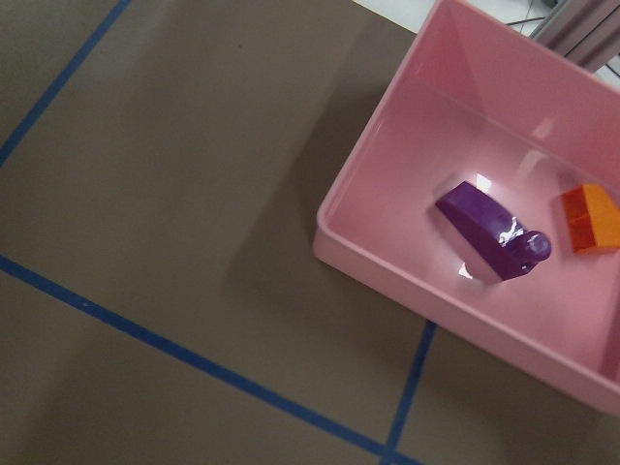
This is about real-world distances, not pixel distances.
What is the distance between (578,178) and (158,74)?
0.417 m

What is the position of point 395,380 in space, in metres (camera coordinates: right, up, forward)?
(0.071, -0.121, 0.376)

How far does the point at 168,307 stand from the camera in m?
0.370

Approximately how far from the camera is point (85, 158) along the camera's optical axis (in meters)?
0.391

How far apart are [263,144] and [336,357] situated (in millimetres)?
200

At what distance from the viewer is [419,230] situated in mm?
409

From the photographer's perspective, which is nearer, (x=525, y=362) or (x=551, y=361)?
(x=551, y=361)

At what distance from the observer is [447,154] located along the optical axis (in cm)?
42.8

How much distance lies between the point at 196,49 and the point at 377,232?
243mm

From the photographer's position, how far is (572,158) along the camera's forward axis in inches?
17.47

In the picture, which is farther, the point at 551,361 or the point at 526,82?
the point at 526,82

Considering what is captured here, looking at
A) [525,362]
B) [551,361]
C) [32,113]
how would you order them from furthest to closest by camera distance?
[32,113] > [525,362] > [551,361]

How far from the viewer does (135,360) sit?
0.357 meters

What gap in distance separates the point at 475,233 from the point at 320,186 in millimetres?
145

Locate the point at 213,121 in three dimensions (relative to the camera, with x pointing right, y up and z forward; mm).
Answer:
(-89, 104, 413)

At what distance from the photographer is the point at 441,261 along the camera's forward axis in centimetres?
40.5

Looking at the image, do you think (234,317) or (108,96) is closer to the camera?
(234,317)

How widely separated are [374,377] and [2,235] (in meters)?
0.327

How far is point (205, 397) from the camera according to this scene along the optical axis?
0.356m

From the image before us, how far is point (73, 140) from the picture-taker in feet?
1.291

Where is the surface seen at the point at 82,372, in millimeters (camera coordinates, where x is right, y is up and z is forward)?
(-177, -107, 351)

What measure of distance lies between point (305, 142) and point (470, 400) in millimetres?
267

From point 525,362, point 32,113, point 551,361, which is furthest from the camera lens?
point 32,113
